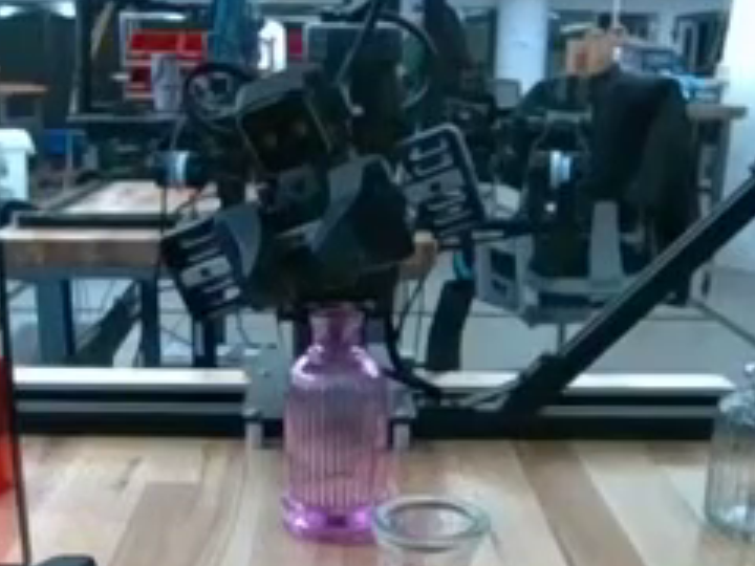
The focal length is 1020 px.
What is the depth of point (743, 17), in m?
4.051
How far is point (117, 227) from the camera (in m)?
1.833
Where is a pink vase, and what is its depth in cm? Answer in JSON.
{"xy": [335, 407], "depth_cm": 58.0}
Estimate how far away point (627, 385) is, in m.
0.818
